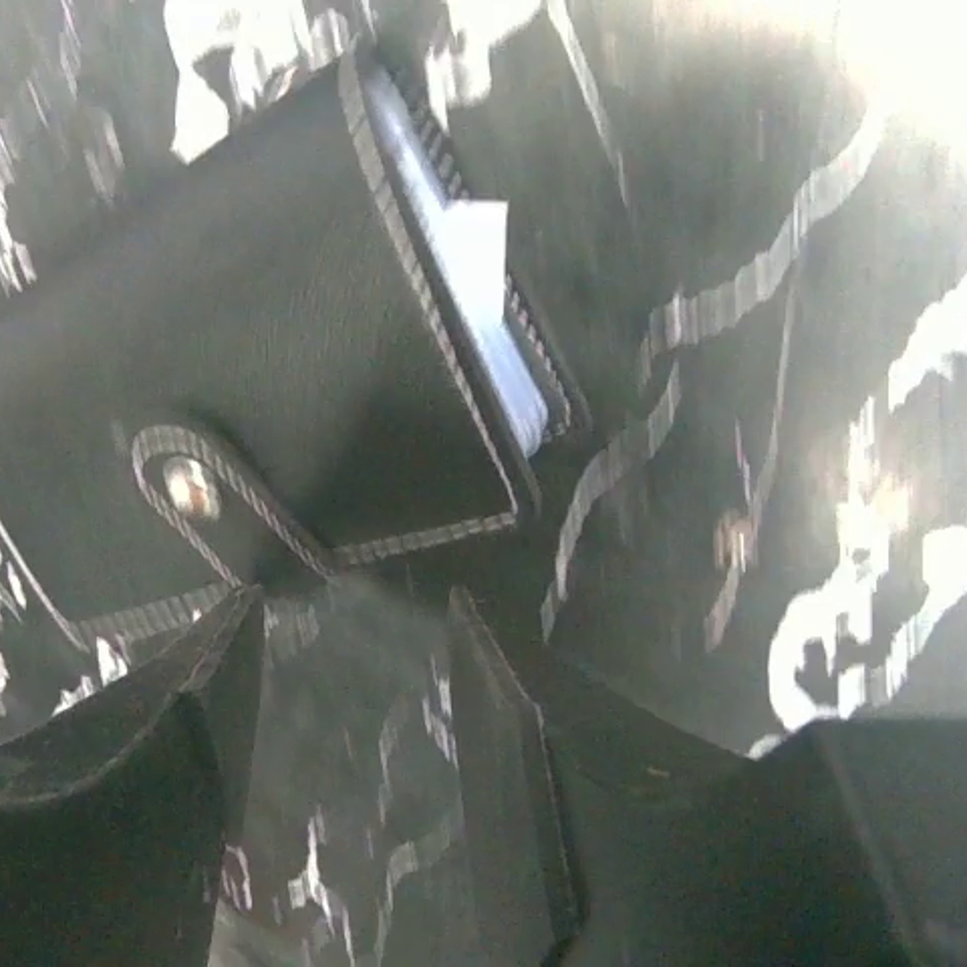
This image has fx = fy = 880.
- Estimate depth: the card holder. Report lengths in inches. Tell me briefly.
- The estimated depth of the card holder from the camera is 5.4 inches.
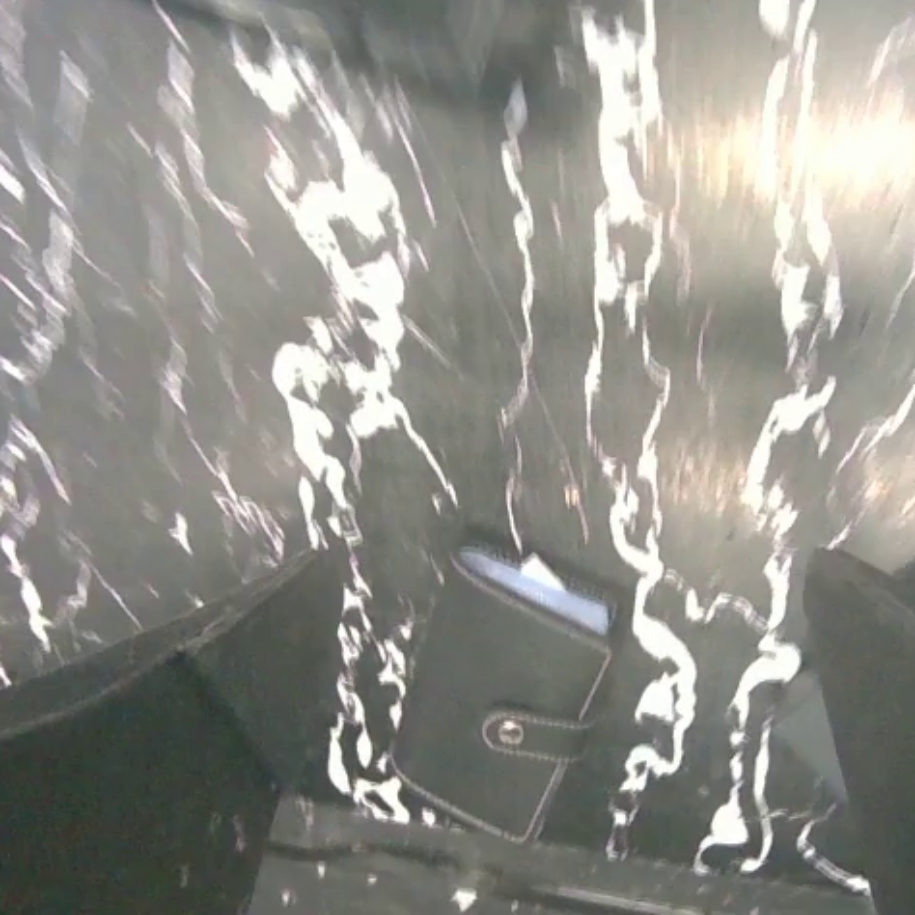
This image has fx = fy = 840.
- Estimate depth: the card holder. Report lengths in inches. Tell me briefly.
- The estimated depth of the card holder from the camera is 13.9 inches.
